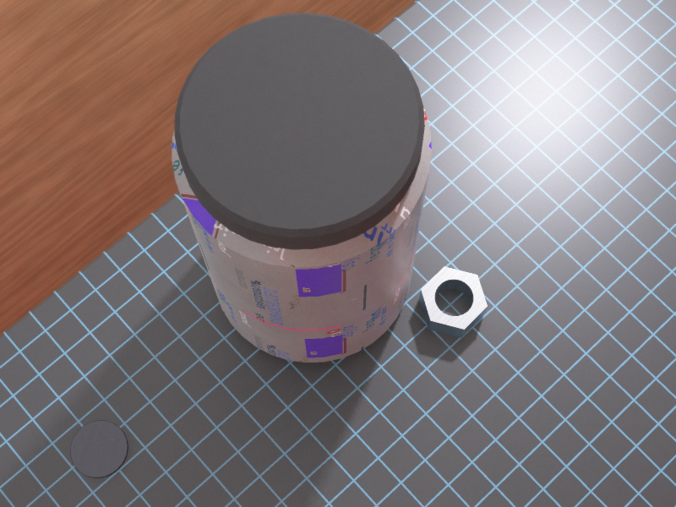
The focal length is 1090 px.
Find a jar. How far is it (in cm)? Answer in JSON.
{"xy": [304, 181], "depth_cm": 34.5}
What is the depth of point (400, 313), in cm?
48.5
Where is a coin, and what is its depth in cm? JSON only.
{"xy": [99, 449], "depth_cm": 46.3}
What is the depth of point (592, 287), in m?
0.488
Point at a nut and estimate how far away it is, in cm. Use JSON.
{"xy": [464, 286], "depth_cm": 48.0}
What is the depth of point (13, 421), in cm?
46.9
